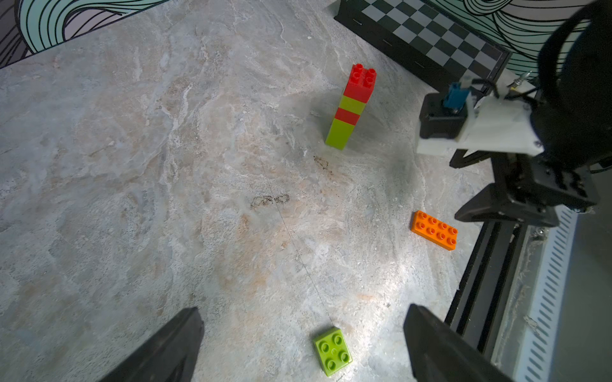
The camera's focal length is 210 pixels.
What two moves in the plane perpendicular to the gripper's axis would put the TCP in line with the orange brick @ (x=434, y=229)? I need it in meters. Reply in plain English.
Move 0.195 metres right and 0.098 metres down.

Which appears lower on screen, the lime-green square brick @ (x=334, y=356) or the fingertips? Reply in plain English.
In the photo, the lime-green square brick @ (x=334, y=356) appears lower than the fingertips.

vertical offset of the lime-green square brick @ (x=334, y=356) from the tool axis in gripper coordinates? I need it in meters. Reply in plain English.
It's 0.173 metres down in the gripper's frame.

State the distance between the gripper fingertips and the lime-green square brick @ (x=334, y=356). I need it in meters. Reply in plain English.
The gap is 0.193 metres.

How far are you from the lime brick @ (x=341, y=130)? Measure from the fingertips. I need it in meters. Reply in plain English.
It's 0.270 metres.

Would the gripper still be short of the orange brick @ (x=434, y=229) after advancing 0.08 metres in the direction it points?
yes

